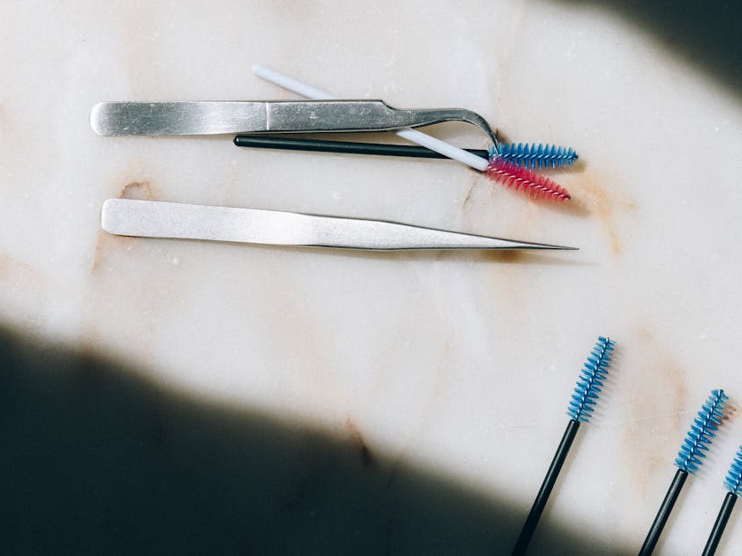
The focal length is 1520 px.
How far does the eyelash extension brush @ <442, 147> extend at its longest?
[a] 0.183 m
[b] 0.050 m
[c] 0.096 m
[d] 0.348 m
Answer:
c
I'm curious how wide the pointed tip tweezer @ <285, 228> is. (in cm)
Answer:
0.9 cm
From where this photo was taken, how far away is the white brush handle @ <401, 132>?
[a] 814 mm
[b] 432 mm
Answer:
b
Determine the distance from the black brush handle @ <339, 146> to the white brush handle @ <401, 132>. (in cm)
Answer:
1.8 cm
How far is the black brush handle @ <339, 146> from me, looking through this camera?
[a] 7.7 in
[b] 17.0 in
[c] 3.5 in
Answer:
b
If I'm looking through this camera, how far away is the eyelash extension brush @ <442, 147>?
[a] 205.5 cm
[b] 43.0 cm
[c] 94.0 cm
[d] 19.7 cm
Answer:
b
